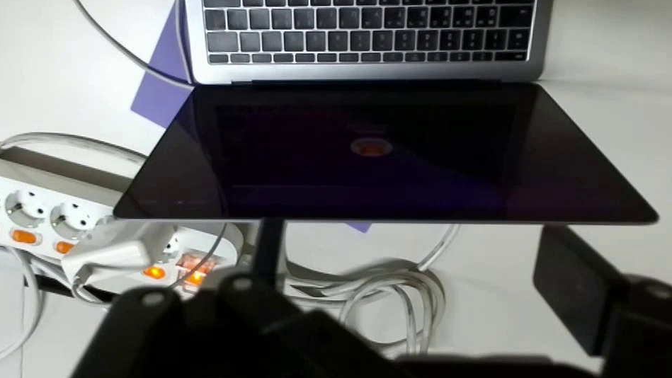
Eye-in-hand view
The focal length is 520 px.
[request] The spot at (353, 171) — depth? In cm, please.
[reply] The spot at (353, 171) sits about 32.9 cm away.
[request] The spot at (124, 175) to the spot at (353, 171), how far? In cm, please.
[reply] They're about 28.5 cm apart.
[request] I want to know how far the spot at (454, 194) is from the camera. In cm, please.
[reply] Roughly 30.5 cm.
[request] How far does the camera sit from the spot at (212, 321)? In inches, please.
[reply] Depth: 4.4 in.
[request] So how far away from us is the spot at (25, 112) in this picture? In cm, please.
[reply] Estimated at 48.4 cm.
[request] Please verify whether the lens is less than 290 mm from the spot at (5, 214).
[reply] no
